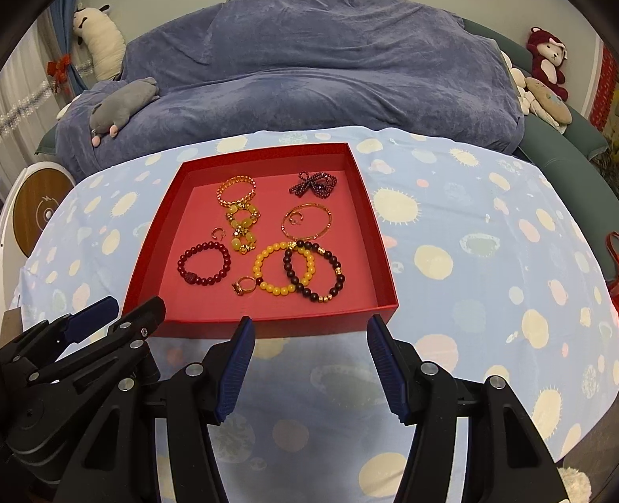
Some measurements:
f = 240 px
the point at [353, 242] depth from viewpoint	26.6 cm.
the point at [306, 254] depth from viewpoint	25.4 cm.
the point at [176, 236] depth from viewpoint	28.8 cm.
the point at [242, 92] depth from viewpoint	76.8 cm.
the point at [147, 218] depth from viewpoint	31.7 cm.
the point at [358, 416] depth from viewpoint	16.4 cm.
